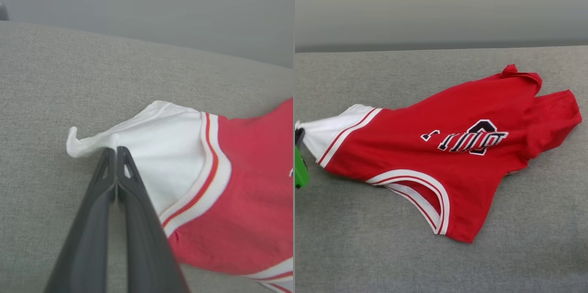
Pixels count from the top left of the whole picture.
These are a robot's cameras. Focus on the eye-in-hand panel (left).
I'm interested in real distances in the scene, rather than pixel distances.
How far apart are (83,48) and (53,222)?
0.690ft

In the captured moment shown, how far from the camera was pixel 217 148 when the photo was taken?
0.196m

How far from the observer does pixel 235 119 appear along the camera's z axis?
24.4cm

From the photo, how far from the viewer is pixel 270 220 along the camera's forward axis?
0.614ft

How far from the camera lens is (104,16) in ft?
1.490

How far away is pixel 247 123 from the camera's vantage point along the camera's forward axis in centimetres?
23.7

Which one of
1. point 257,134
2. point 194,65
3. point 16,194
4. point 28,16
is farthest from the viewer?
point 28,16

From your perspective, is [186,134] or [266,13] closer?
[186,134]

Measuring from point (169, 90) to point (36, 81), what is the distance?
15.5 centimetres

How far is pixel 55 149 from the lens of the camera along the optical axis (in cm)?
17.0

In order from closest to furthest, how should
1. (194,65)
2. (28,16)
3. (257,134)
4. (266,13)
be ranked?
(257,134) → (194,65) → (28,16) → (266,13)

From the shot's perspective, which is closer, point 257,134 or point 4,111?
point 4,111

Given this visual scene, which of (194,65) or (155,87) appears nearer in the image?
(155,87)

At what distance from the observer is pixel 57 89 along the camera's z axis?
0.653ft

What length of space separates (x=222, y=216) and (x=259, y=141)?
100mm

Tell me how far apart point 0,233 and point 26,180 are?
0.043m

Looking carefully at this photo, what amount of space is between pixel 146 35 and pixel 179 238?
19.48 inches

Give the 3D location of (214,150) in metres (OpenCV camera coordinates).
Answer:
(0.058, 0.003, 0.189)

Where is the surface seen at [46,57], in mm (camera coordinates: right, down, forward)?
(-118, -107, 216)

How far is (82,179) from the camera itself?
16.7 cm

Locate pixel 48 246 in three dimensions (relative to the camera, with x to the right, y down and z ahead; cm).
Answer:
(-7.3, 7.6, 13.9)

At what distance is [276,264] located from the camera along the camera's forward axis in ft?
0.572

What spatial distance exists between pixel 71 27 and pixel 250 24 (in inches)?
17.22
